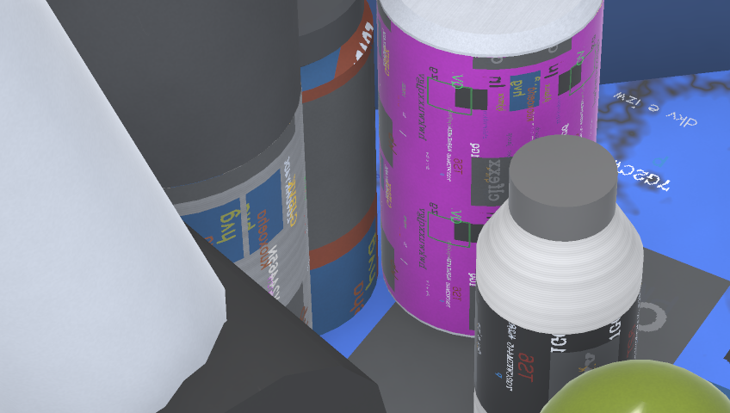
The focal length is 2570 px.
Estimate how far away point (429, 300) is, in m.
0.79
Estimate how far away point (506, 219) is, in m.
0.72
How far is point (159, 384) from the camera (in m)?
0.55
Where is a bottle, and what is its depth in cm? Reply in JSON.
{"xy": [553, 277], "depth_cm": 71.1}
